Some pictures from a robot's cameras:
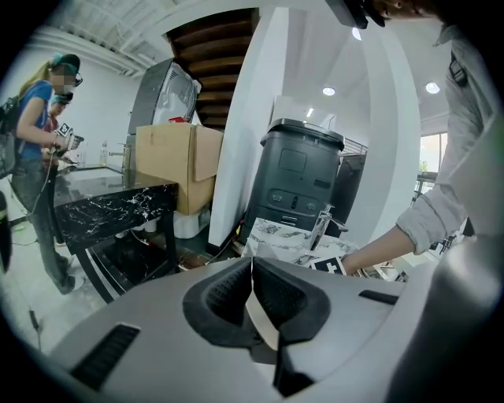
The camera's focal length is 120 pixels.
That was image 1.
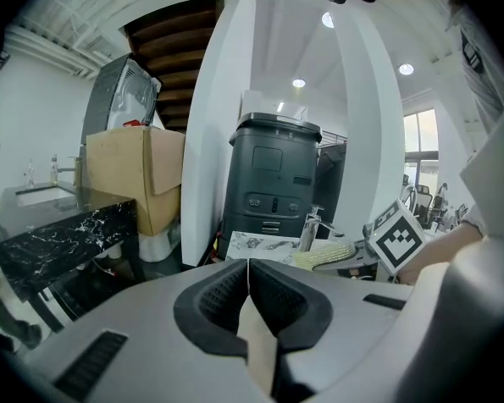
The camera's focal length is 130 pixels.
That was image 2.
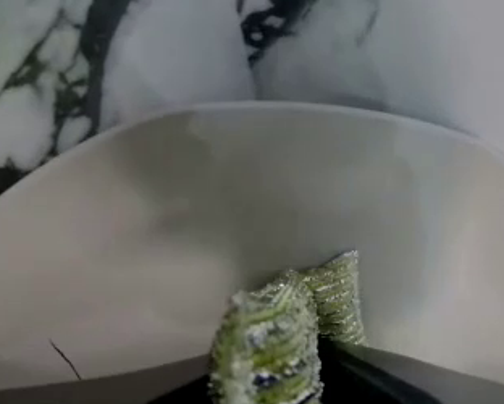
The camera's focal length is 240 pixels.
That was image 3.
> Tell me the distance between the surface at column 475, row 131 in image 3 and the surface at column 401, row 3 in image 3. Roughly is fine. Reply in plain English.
The actual distance between the surface at column 475, row 131 in image 3 and the surface at column 401, row 3 in image 3 is close to 56 mm.
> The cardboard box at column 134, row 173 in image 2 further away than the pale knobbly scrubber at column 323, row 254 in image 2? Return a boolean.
true
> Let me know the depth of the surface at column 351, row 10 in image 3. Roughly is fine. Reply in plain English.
Looking through the camera, the surface at column 351, row 10 in image 3 is about 76 mm away.
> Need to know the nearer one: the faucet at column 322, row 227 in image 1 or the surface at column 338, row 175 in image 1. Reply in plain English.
Of the faucet at column 322, row 227 in image 1 and the surface at column 338, row 175 in image 1, the one in front from the camera's view is the faucet at column 322, row 227 in image 1.
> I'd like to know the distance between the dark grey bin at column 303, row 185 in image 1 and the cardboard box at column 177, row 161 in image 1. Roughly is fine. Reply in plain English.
In the real scene, the dark grey bin at column 303, row 185 in image 1 and the cardboard box at column 177, row 161 in image 1 are separated by 732 mm, point to point.
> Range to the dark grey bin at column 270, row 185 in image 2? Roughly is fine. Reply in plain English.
Seen from the camera, the dark grey bin at column 270, row 185 in image 2 lies at a depth of 716 mm.
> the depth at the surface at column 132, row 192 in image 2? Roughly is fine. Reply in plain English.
Seen from the camera, the surface at column 132, row 192 in image 2 lies at a depth of 416 mm.
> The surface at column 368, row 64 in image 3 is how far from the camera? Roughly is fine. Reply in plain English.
The scene depth at the surface at column 368, row 64 in image 3 is 86 mm.
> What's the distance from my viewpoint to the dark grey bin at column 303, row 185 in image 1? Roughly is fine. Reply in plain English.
The image puts the dark grey bin at column 303, row 185 in image 1 at a depth of 724 mm.
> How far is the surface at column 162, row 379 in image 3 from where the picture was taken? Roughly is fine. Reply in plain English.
Looking through the camera, the surface at column 162, row 379 in image 3 is about 71 mm away.
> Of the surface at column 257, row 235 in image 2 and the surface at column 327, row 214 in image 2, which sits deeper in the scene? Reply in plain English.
Ranking the surface at column 257, row 235 in image 2 and the surface at column 327, row 214 in image 2 by depth, the farther comes out as the surface at column 327, row 214 in image 2.
